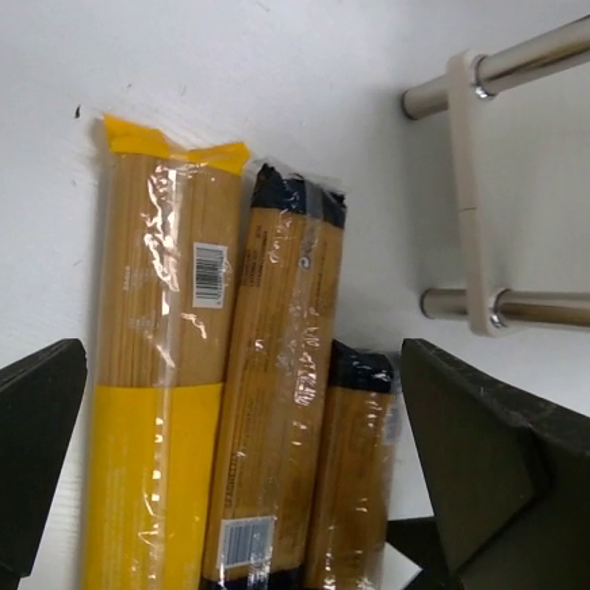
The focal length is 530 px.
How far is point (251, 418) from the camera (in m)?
0.321
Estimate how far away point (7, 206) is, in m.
0.281
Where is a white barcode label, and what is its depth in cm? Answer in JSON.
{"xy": [245, 537], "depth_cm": 31.9}
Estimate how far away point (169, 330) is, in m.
0.297
